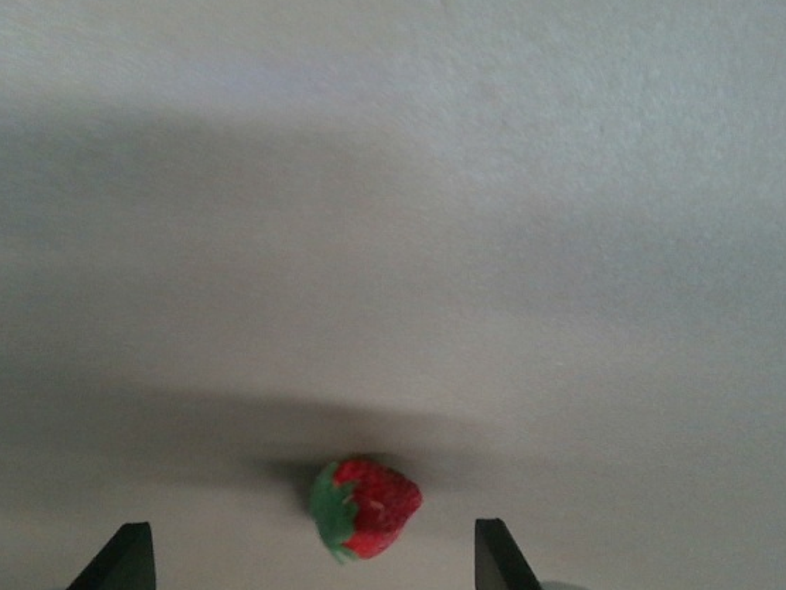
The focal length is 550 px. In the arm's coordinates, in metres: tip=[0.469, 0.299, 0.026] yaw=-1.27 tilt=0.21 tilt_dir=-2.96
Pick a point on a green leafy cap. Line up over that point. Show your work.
Green leafy cap: pixel (332, 512)
Going straight down, the gripper lands at: (318, 503)
Error right in the image ~ 0.005 m
Error up in the image ~ -0.001 m
Image right, in the arm's axes = (cos(yaw), sin(yaw)) = (cos(-1.27), sin(-1.27)) = (0.296, -0.955)
Image up, in the arm's axes = (-sin(yaw), cos(yaw)) = (0.955, 0.296)
Move = error right * image right + error up * image up = 0.005 * (0.296, -0.955) + (-0.001) * (0.955, 0.296) = (0.001, -0.005) m
Target = tip + move = (0.469, 0.299) + (0.001, -0.005) = (0.470, 0.294) m
Length of the move = sqrt(0.001**2 + (-0.005)**2) = 0.005 m
Already lined up (within 0.02 m)? 0.005 < 0.02, so yes
